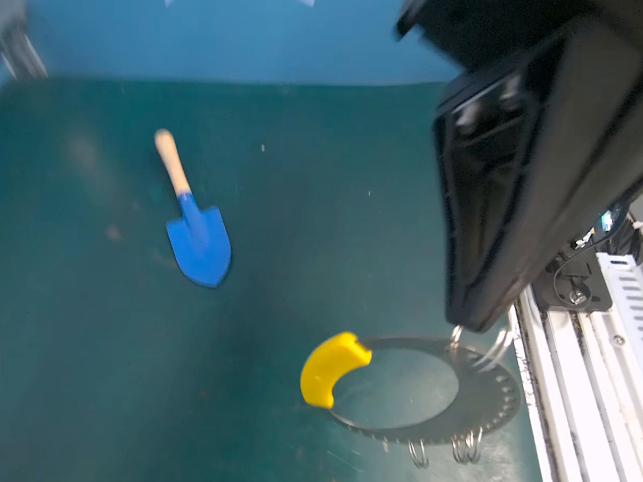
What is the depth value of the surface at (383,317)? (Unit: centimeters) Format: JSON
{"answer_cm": 34.6}
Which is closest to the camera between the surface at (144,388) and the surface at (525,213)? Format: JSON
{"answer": "surface at (525,213)"}
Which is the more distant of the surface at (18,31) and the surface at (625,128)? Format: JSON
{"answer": "surface at (18,31)"}
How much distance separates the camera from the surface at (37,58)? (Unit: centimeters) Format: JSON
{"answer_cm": 62.8}
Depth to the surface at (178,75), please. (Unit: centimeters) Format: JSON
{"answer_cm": 63.4}
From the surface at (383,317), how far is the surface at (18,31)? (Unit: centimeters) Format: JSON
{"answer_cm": 66.9}
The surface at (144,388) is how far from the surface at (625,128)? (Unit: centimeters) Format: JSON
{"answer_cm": 34.9}
